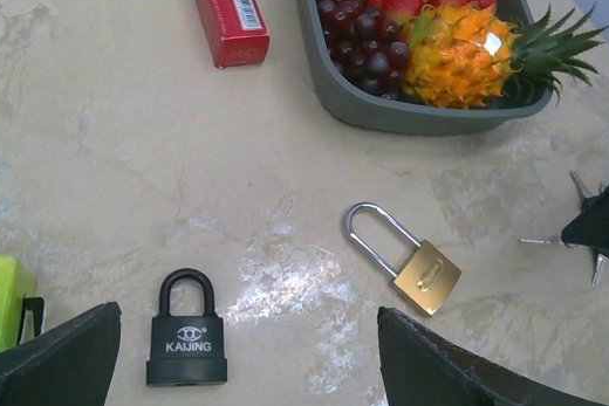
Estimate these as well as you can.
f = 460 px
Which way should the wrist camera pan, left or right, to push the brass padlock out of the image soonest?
left
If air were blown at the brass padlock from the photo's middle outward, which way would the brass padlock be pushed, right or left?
right
